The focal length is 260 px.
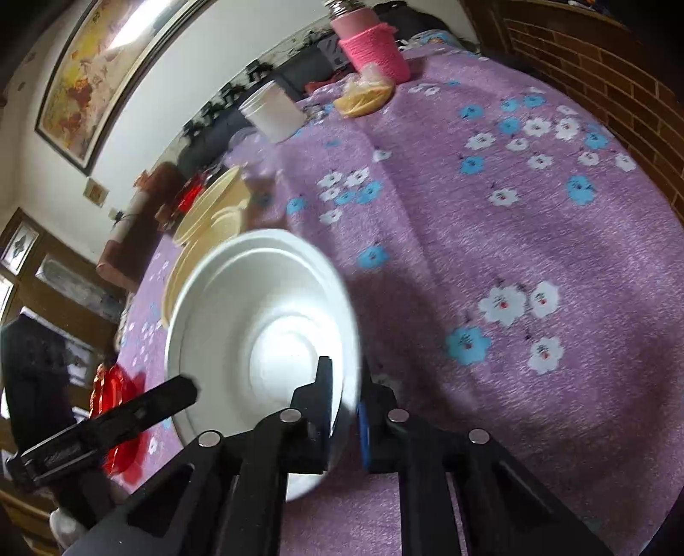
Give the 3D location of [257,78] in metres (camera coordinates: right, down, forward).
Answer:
(-0.449, -1.218, 1.049)

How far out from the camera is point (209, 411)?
15.7cm

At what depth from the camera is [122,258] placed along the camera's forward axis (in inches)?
43.73

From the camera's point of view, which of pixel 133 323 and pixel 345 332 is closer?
pixel 345 332

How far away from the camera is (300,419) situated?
0.077 m

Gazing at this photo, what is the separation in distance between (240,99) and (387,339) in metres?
1.635

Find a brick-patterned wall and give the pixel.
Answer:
(599, 72)

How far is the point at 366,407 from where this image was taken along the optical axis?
0.275 feet

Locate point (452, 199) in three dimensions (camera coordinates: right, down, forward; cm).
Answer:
(8.2, -6.9, 16.7)

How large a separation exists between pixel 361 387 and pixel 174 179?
81.99 inches

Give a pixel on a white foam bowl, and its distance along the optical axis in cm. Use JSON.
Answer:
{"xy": [260, 337], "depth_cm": 17.7}

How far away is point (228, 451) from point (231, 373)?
0.378 feet

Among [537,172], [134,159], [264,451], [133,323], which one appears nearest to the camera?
[264,451]

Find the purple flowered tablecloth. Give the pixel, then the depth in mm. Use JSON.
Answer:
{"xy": [491, 239], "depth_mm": 138}

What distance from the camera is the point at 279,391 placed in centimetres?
16.1

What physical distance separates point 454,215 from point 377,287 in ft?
0.238

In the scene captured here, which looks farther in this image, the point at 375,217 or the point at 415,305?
the point at 375,217

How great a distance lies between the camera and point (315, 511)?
0.118m

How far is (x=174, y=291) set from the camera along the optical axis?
26.9 centimetres

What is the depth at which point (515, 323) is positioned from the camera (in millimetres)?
112
